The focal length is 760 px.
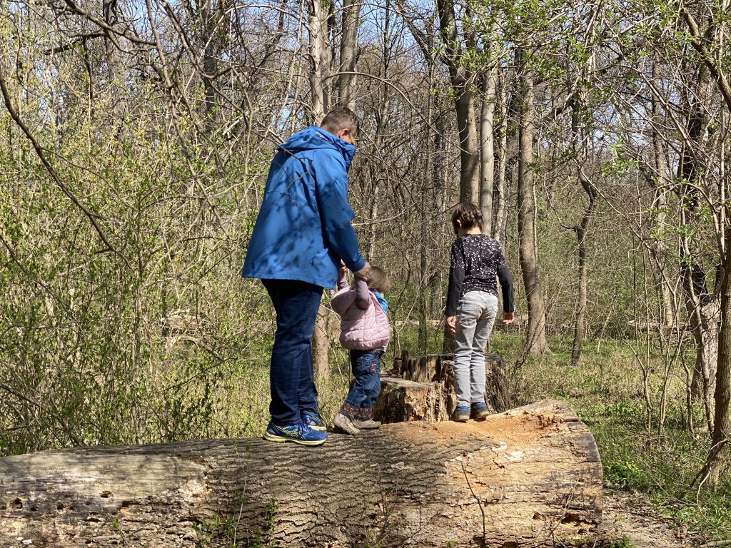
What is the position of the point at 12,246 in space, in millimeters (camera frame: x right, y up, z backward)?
(-2412, 188, -5160)

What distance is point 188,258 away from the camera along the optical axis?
5.59 m

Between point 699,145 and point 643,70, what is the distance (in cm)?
76

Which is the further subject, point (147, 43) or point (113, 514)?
point (113, 514)

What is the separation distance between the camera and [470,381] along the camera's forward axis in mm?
5363

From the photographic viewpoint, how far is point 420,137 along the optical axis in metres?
13.7

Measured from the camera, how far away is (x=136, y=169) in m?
5.31

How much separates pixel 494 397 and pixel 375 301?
7.08ft

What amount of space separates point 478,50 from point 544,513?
435cm

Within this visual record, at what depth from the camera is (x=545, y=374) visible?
11609mm

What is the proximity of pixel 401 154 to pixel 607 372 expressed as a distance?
4661 millimetres

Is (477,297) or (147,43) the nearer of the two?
(147,43)

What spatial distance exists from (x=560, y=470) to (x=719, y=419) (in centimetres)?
156

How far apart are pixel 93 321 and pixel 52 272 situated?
43 cm

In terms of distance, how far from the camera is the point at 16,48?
226 inches

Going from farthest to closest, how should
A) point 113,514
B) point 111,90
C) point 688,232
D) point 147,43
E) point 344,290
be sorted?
point 111,90 → point 688,232 → point 344,290 → point 113,514 → point 147,43

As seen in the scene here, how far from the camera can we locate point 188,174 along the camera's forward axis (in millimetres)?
5555

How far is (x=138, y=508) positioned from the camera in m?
3.79

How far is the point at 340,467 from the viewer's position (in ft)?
13.5

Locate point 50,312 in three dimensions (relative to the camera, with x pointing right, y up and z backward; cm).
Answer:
(-231, -28, -554)

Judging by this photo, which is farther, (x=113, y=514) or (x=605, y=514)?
(x=605, y=514)

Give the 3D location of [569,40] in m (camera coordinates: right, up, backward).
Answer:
(1.43, 1.64, -5.29)

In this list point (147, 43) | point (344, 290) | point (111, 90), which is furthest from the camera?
point (111, 90)
